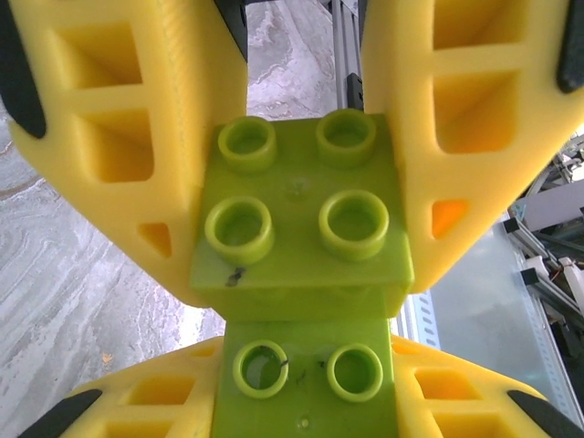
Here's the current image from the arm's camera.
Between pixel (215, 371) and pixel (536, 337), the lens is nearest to pixel (215, 371).
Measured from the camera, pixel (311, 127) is 6.4 cm away.
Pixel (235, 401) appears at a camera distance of 6.2 cm.
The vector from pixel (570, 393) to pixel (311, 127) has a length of 77.2 cm.
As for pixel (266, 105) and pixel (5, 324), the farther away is pixel (266, 105).
